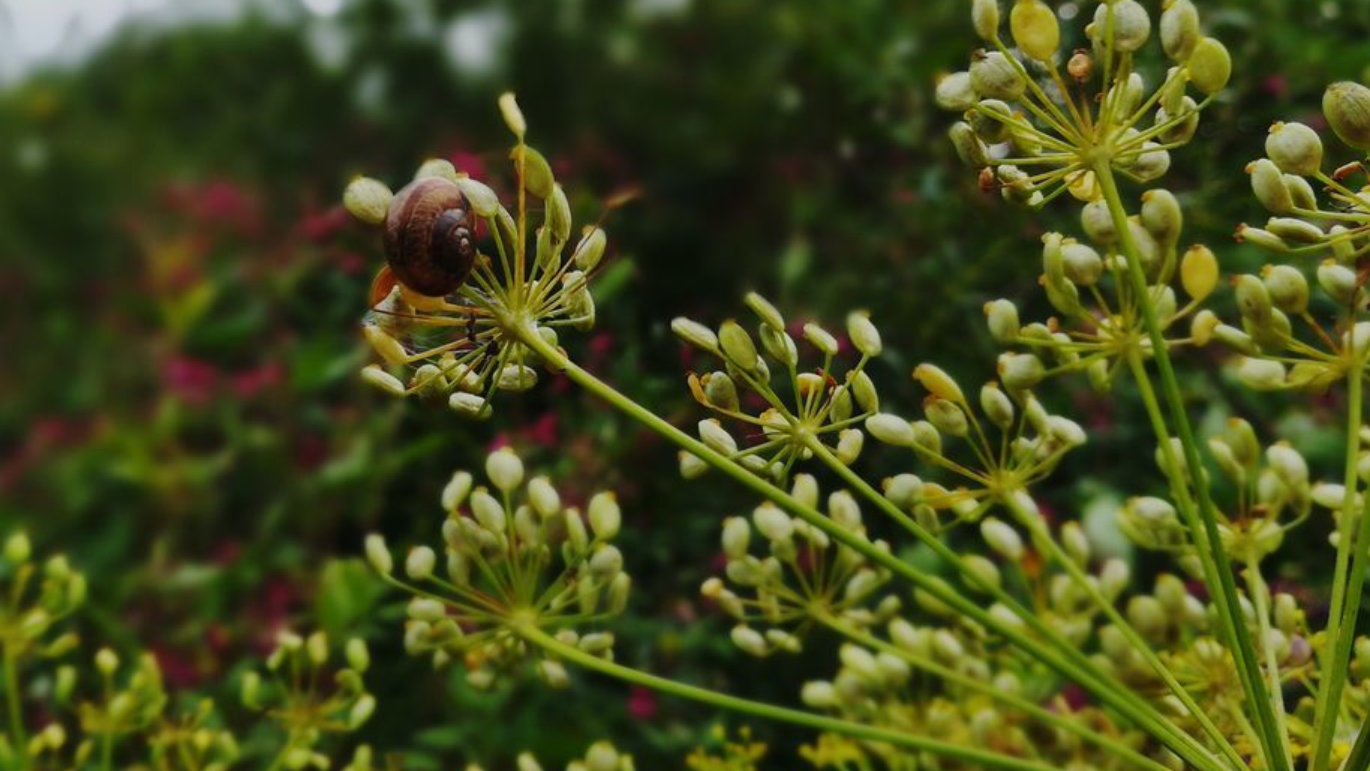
How wide does the hand have to open to take the flower umbel at 471,279? No need to be exact.
Answer: 0.04 meters.
